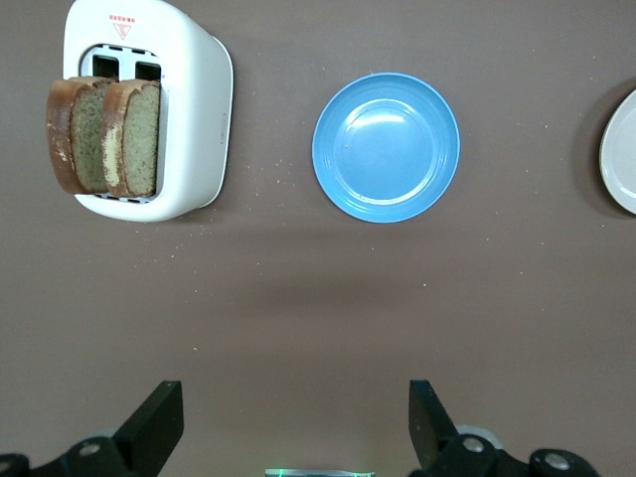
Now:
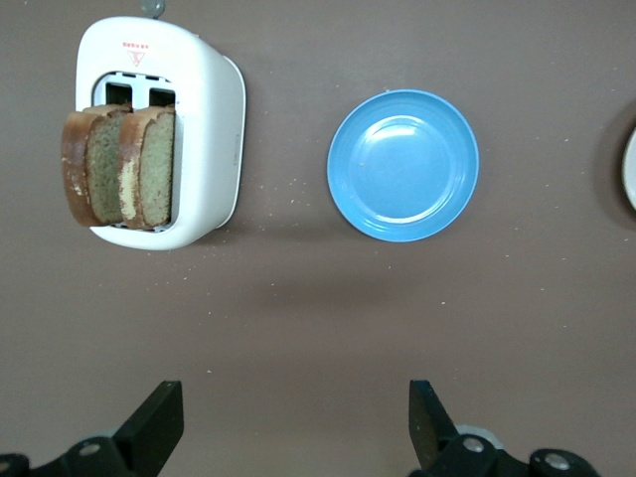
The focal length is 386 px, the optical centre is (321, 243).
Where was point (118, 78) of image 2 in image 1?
[105, 50]
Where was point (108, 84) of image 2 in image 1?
[95, 57]
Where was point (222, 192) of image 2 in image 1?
[207, 168]
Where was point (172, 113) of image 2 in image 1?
[157, 87]
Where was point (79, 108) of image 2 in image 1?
[65, 78]
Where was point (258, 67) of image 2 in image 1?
[246, 48]
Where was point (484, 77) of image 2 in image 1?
[467, 62]
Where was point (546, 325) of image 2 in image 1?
[524, 308]
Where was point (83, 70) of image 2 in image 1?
[71, 41]
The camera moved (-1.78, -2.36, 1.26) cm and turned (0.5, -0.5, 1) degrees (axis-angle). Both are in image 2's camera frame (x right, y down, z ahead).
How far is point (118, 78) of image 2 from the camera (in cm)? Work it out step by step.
Match in image 1: (105, 50)
Lens distortion: small
Corrected for the turn = (105, 50) rotated by (-0.5, 0.5, -1) degrees = (107, 59)
Shift in y = 59 − 78 = -19 px
Pixels from centre = 59 − 243 = -184 px
Depth = (focal length × move down − pixels from centre × move ahead) / shift = (386 × (-2.36) − (-184) × 1.26) / (-19) = (-910.96 − (-231.84)) / (-19) = -679.12 / (-19) = 35.7 cm
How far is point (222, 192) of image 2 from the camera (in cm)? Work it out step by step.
Match in image 1: (207, 168)
Lens distortion: small
Corrected for the turn = (207, 168) rotated by (-0.5, 0.5, -1) degrees = (210, 174)
Shift in y = 174 − 192 = -18 px
Pixels from centre = 174 − 243 = -69 px
Depth = (focal length × move down − pixels from centre × move ahead) / shift = (386 × (-2.36) − (-69) × 1.26) / (-18) = (-910.96 − (-86.94)) / (-18) = -824.02 / (-18) = 45.8 cm
